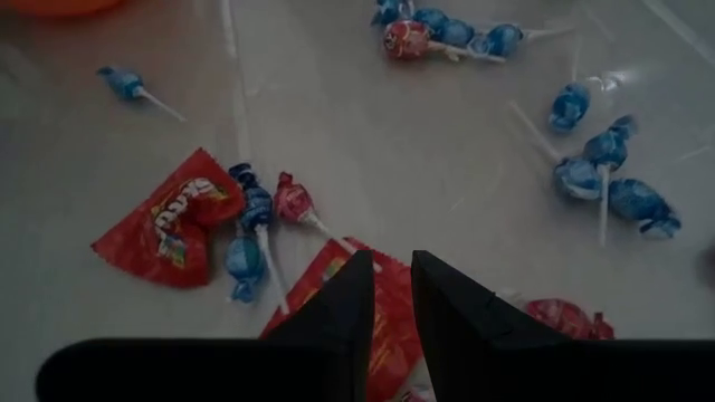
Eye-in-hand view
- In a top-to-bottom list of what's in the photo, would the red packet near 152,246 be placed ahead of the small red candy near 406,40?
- No
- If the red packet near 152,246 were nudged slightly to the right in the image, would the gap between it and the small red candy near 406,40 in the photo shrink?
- Yes
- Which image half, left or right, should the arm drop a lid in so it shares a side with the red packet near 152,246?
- Left
